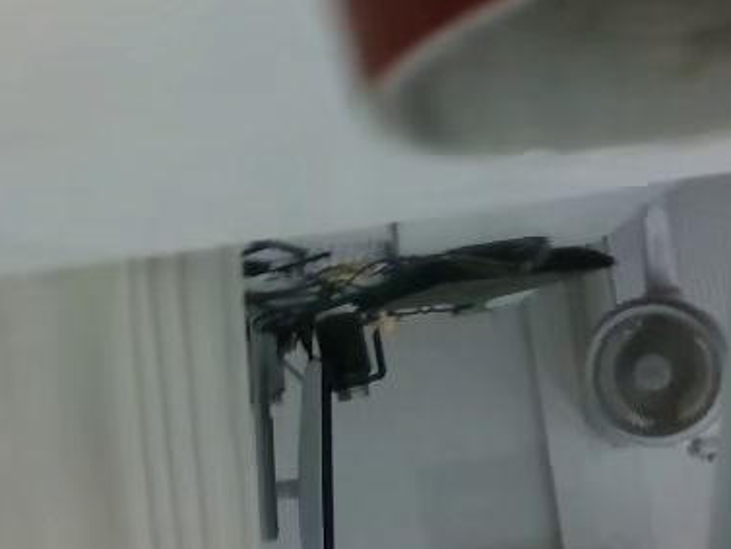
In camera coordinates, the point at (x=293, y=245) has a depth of 127.6cm.
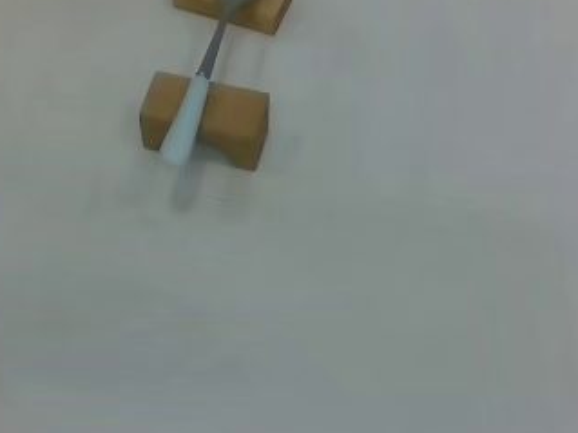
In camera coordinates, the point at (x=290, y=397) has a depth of 49.9cm.
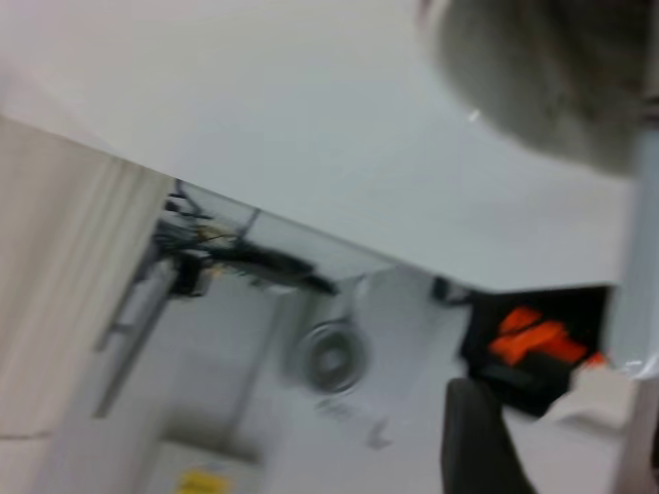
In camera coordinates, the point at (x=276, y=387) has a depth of 313.0cm.
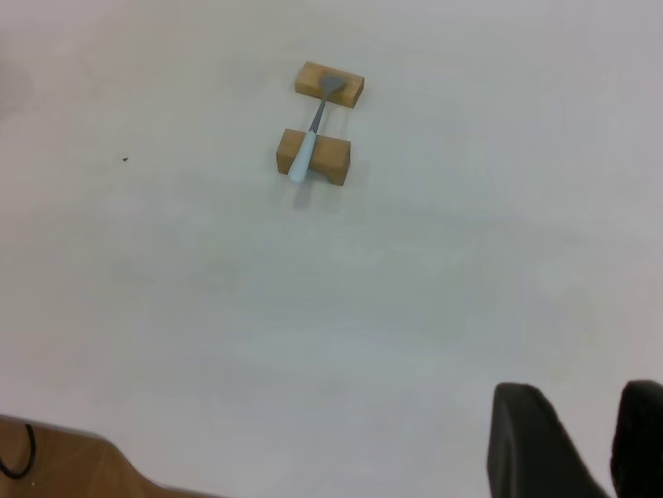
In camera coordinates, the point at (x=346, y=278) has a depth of 51.9cm.
